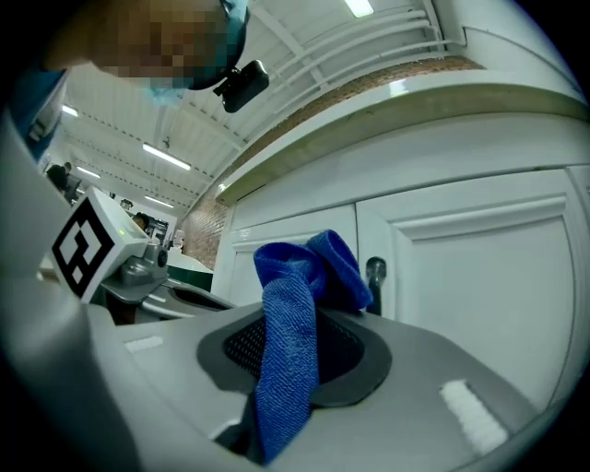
Does point 239,153 or the black round door knob at 375,270 sit farther from the camera?
=> point 239,153
Tell me the distance between the camera and point 206,266.
=> roughly 66.3 inches
What's the camera's distance to point 387,285?
=> roughly 4.1 inches
Tell me if point 268,262 is farther away than point 227,119.
=> no
Estimate how far from the lens point 294,143 is.
=> roughly 7.3 inches
Point 194,256 is how far from the camera?
=> roughly 87.7 inches
